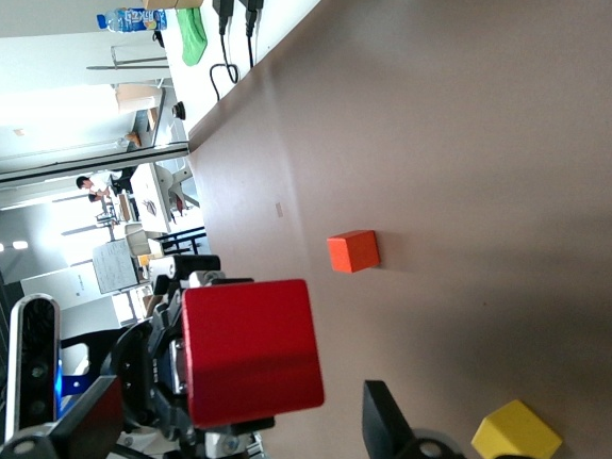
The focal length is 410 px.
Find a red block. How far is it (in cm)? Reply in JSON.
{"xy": [253, 370], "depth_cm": 16.0}
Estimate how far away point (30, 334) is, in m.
0.27
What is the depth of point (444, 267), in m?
0.47
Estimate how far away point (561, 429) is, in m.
0.38
